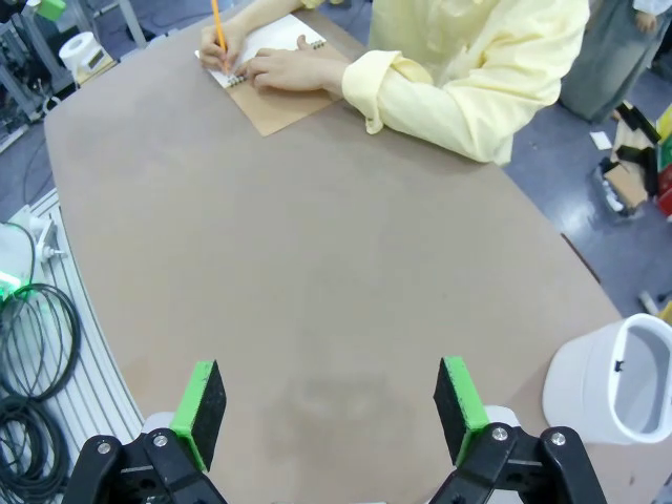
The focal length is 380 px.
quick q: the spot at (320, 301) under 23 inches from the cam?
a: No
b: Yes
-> b
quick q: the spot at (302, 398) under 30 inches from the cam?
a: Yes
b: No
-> a
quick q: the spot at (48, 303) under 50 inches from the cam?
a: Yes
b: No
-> a
